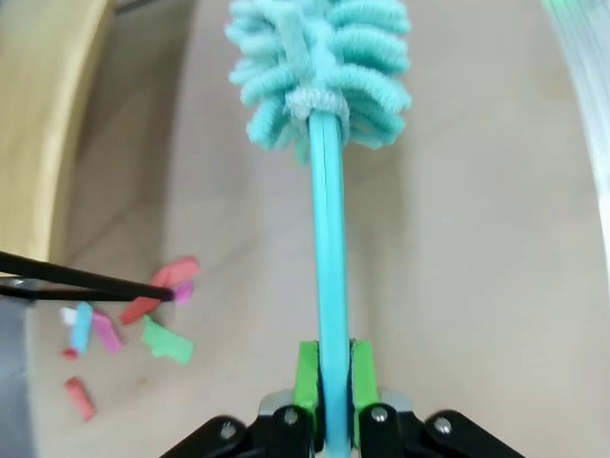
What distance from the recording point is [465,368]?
293 mm

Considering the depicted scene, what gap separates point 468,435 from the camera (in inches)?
3.47

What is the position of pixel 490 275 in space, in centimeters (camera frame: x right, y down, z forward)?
(15.1, 3.7, 30.5)

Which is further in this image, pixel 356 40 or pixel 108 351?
pixel 108 351

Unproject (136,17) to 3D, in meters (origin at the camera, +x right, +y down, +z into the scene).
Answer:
(-0.230, -0.288, 0.465)

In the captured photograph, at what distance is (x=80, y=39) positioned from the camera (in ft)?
0.809

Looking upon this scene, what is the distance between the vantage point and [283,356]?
1.066ft

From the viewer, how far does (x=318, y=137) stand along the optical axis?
0.394 feet

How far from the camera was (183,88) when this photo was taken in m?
0.412

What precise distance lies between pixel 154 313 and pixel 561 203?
1.261 ft

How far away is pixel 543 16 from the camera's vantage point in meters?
0.348

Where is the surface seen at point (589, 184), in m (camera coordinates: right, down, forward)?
(0.257, -0.044, 0.302)

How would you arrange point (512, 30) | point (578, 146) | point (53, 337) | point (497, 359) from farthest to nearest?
point (53, 337), point (512, 30), point (578, 146), point (497, 359)

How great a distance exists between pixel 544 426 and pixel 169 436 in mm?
334

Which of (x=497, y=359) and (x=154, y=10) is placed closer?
(x=497, y=359)

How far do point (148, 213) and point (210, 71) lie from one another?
0.165 m

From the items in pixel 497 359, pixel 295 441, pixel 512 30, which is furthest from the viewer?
pixel 512 30

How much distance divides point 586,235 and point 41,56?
0.480 meters

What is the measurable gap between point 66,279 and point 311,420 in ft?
0.630

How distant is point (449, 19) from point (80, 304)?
0.487 m

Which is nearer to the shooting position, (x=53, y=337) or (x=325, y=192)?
(x=325, y=192)

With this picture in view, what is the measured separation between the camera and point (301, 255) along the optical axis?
342mm

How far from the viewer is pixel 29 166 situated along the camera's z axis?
0.745ft
